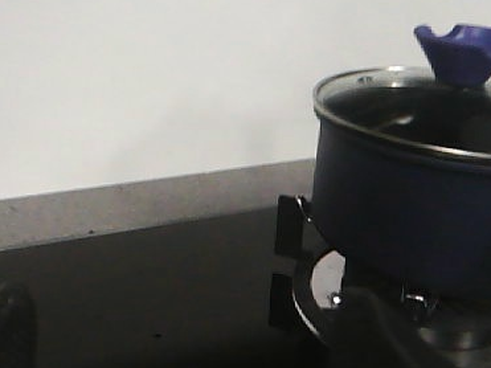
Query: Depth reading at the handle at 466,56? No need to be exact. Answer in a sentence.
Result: Measured from the camera, the handle at 466,56 is 36 centimetres away.
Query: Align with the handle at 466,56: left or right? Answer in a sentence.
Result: To bring the tool in line with the handle at 466,56, nudge it right.
